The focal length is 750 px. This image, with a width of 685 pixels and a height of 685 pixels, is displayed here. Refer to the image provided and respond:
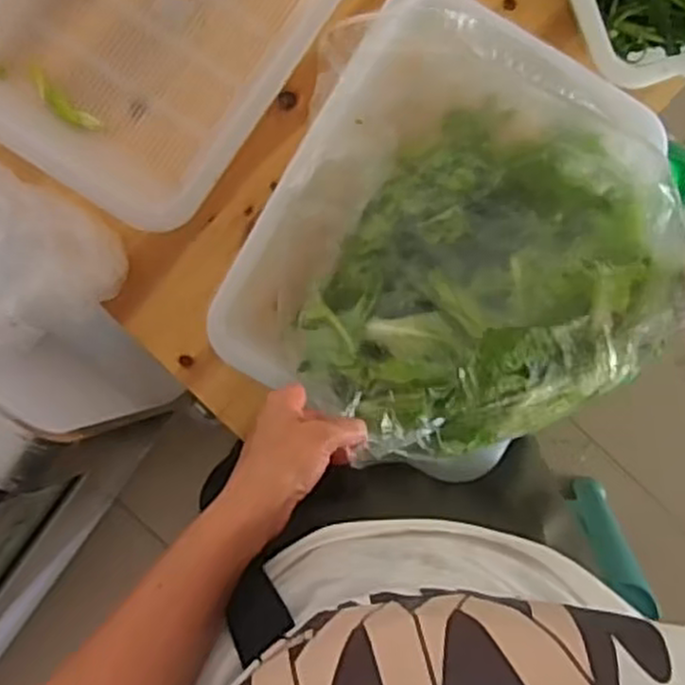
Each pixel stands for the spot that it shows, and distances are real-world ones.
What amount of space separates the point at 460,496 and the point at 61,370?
0.351m

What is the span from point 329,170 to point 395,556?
0.876 feet

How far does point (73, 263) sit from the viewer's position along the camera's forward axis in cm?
57.4

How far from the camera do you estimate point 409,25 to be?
52.7 centimetres

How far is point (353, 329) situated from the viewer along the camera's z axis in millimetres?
544

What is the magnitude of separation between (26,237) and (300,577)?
0.310 m

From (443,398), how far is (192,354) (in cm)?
24.8

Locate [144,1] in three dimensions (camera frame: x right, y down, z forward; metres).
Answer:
(-0.166, -0.288, 0.610)

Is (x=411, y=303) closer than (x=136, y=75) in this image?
Yes

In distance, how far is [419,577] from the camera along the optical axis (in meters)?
0.413

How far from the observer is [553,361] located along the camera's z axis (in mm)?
495

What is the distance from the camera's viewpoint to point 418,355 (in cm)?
52.3

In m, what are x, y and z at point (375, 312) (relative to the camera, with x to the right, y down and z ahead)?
(0.025, -0.024, 0.544)

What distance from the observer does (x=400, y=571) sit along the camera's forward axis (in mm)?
415

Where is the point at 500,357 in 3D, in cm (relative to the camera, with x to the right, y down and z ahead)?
(10.4, 0.8, 49.1)

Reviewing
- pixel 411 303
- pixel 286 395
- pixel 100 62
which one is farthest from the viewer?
pixel 100 62

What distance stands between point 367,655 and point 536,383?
0.277 metres

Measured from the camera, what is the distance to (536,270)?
1.658 feet

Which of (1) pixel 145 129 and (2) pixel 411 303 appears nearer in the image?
(2) pixel 411 303

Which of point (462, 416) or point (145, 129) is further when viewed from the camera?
point (145, 129)

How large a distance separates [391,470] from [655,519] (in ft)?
2.837

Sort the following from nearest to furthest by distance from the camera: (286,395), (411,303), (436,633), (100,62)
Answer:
(436,633)
(286,395)
(411,303)
(100,62)

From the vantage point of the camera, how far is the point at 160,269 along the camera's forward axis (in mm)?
654
